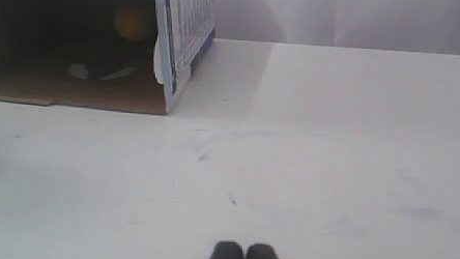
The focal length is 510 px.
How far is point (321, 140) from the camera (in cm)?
47.9
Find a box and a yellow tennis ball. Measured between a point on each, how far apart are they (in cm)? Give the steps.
Box: pixel (55, 20), depth: about 65.7 cm
Yellow tennis ball: pixel (134, 22), depth: about 63.4 cm
Gap across the image: about 10.5 cm
Depth gap = 65.7 - 63.4 = 2.3 cm
Total distance = sqrt(gap across the image^2 + depth gap^2) = sqrt(10.5^2 + 2.3^2) = 10.7 cm
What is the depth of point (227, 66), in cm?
61.9
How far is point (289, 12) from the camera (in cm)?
71.9
